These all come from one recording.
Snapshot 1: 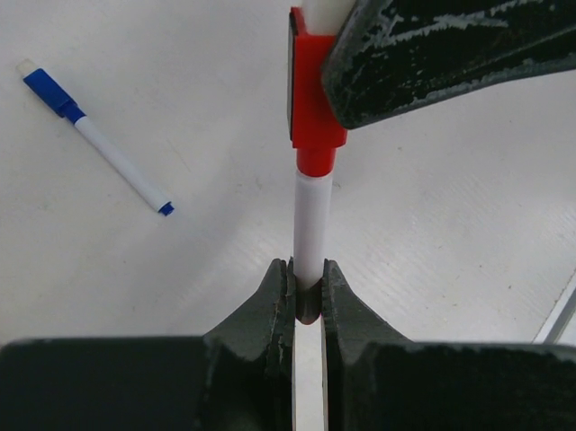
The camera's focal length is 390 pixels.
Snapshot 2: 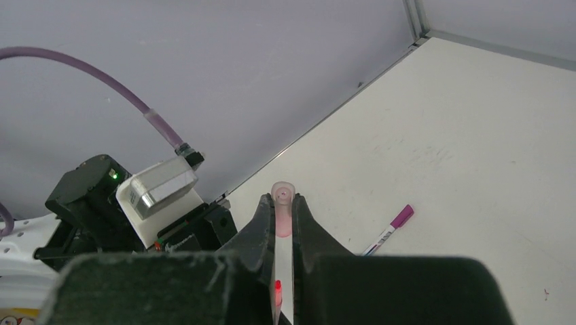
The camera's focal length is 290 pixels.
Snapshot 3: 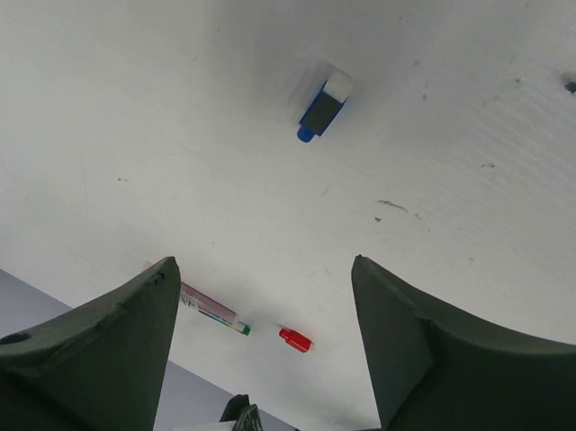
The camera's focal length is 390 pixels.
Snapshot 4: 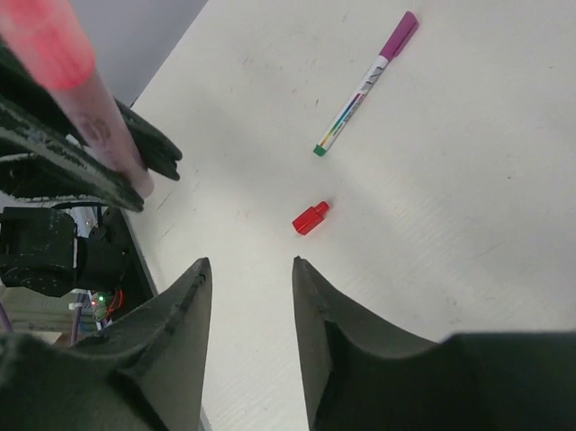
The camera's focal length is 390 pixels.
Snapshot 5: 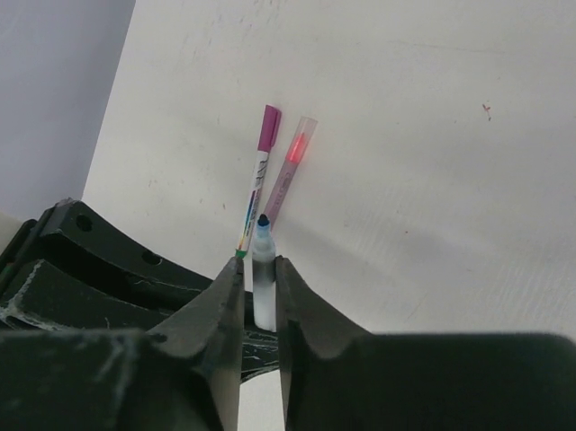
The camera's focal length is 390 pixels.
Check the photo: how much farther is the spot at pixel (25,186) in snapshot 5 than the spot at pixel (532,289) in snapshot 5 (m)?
0.346 m
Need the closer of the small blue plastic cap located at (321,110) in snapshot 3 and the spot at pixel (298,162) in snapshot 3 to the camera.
the small blue plastic cap located at (321,110) in snapshot 3
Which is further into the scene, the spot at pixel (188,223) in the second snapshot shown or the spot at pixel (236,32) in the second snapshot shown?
the spot at pixel (236,32) in the second snapshot shown
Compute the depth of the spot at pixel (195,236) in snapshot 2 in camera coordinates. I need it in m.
0.238 m
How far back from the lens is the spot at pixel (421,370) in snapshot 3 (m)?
0.084 m
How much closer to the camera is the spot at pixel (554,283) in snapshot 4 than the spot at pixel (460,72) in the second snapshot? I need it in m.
0.315 m
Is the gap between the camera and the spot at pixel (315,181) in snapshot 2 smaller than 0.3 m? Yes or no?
no
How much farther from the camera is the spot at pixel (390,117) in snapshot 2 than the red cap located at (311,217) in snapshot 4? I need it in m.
0.246 m
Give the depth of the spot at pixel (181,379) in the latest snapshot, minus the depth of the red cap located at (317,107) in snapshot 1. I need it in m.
-0.029 m
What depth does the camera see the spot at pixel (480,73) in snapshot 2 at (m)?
0.530 m
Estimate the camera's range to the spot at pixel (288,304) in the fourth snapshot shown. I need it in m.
0.336 m
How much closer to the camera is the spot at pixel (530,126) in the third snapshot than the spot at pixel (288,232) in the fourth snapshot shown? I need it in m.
0.183 m
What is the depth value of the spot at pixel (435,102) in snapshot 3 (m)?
0.180 m
